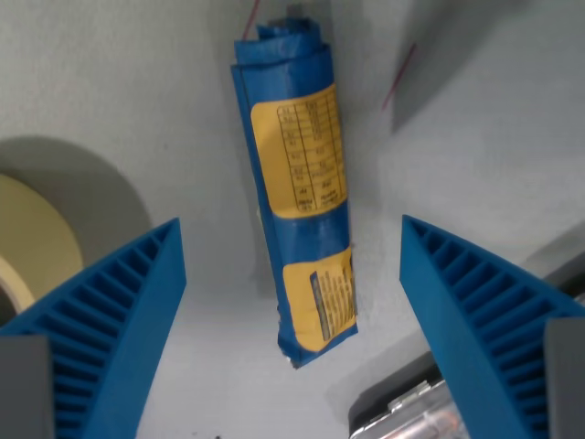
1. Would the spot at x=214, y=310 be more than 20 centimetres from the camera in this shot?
yep
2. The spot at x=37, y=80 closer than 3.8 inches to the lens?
nope
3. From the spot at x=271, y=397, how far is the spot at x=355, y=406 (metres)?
0.047 metres
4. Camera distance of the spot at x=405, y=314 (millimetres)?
About 284 millimetres.
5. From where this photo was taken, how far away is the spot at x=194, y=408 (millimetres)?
The depth is 310 millimetres.
